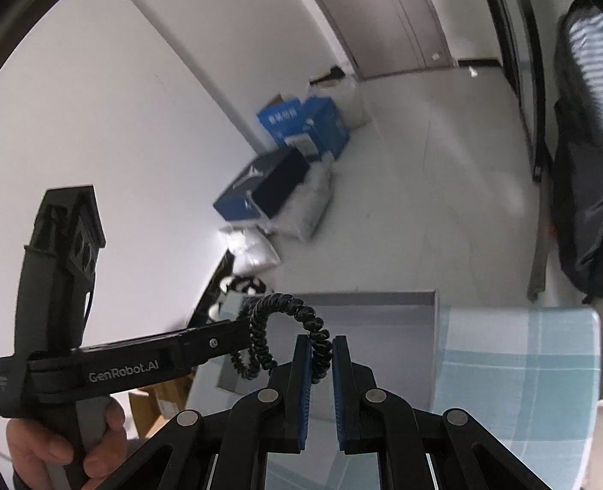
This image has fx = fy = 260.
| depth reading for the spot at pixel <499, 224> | 24.8 inches |
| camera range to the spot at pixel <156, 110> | 32.0 inches |
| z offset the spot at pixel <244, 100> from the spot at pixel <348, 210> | 6.2 inches |
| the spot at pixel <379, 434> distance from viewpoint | 2.2 inches |
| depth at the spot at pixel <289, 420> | 2.5 inches |
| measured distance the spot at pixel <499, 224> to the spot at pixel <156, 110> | 49.4 inches |
